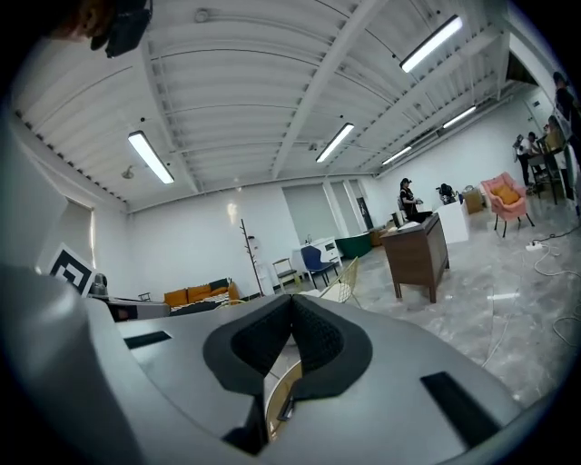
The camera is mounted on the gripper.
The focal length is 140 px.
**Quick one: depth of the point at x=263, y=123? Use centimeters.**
around 178.4cm

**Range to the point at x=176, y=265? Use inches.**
around 95.9in

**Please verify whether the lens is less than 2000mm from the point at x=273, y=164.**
no

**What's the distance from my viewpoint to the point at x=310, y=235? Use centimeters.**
around 361.0cm

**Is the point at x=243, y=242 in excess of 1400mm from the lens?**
yes

